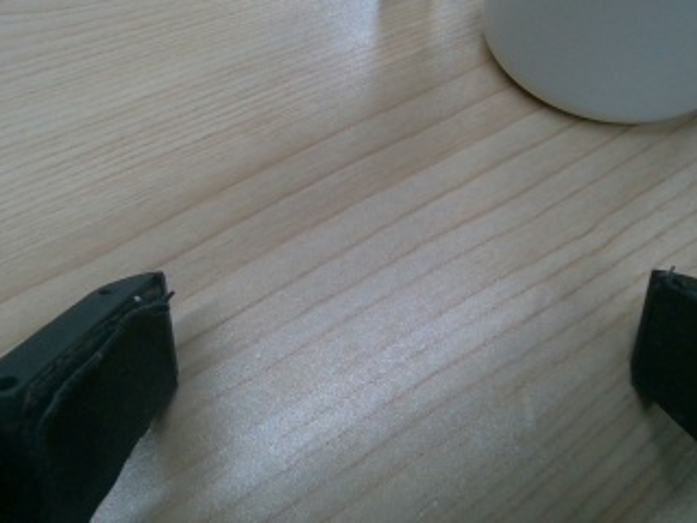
How far from the camera would you say the spot at <493, 234> is?
About 12.1 cm
How far is the spot at <685, 439> from me, looking through this camera?
About 10.1 cm
Compute the depth of the spot at <25, 164> in camera coordinates.
About 12.5 cm
Could you tell me how far apart the spot at <493, 234> and the spot at <114, 90> really are?
About 11.5 cm
how far away is the spot at <96, 273> from the camera in this shot
About 11.3 cm
